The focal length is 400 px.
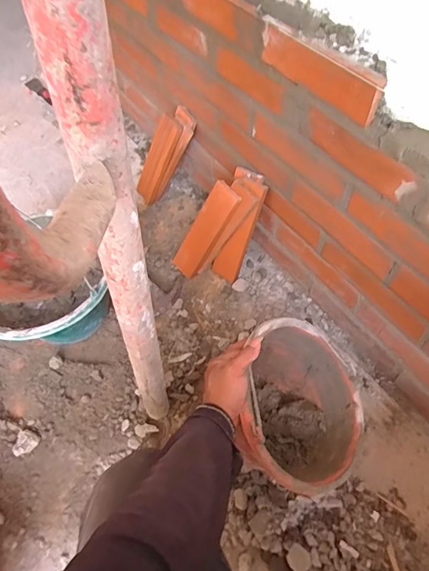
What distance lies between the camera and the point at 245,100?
0.723m

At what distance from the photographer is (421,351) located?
0.656 m

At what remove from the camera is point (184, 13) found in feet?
2.474

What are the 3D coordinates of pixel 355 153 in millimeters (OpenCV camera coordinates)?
(201, -189, 566)

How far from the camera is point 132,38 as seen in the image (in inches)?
38.49

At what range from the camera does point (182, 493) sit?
392mm

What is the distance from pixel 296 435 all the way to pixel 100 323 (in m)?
0.444

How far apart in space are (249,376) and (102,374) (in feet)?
1.257

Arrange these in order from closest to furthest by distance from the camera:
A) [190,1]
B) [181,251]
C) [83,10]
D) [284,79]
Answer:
[83,10] → [284,79] → [190,1] → [181,251]

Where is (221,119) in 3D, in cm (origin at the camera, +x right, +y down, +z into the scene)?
(1.4, -34.8, 83.3)

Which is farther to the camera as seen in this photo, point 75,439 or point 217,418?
point 75,439

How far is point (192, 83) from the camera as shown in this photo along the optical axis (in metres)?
0.851

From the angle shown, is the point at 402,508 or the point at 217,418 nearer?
the point at 217,418

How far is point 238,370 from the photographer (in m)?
0.516

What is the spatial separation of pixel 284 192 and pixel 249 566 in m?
0.635

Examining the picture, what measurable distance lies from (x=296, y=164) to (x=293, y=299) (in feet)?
1.009

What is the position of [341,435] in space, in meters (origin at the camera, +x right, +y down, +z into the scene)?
(0.201, 0.237, 0.625)

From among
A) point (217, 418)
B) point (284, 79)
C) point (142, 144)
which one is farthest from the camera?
point (142, 144)

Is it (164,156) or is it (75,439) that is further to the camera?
(164,156)

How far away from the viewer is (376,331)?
2.423 ft

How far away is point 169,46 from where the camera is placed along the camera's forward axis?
2.846ft

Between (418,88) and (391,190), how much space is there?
0.417 ft

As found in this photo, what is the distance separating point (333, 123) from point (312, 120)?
42 millimetres
